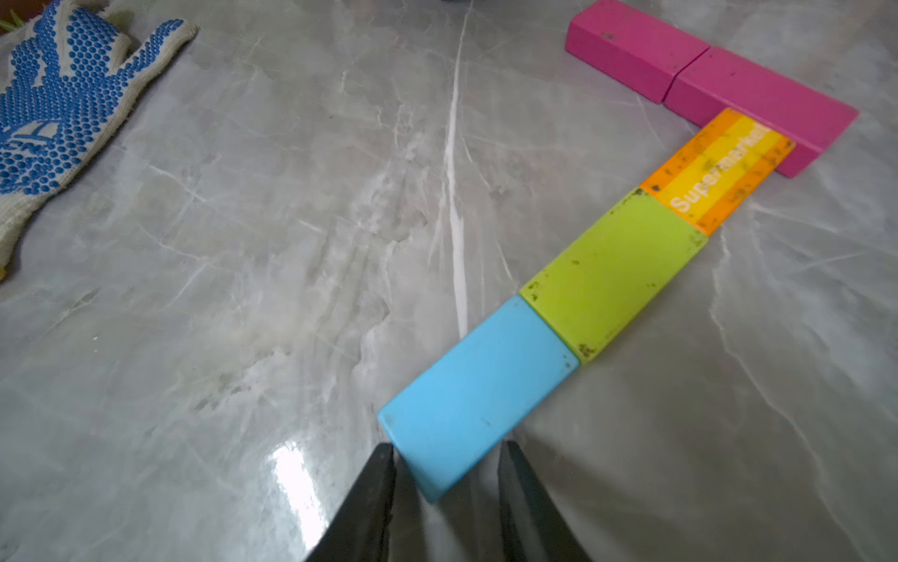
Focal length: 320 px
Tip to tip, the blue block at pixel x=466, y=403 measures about 5.7 cm.
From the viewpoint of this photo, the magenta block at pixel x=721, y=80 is 13.5 cm away.
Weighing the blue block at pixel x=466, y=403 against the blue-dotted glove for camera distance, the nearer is the blue block.
